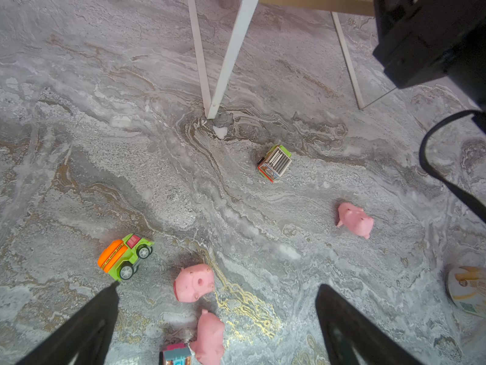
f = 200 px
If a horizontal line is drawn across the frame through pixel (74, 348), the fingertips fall above it.
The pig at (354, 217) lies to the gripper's right.
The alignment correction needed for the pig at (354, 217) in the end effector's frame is 7.3 in to the right and 3.1 in down.
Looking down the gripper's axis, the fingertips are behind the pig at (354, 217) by 6.4 in.
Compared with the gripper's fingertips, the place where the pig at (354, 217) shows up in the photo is higher.
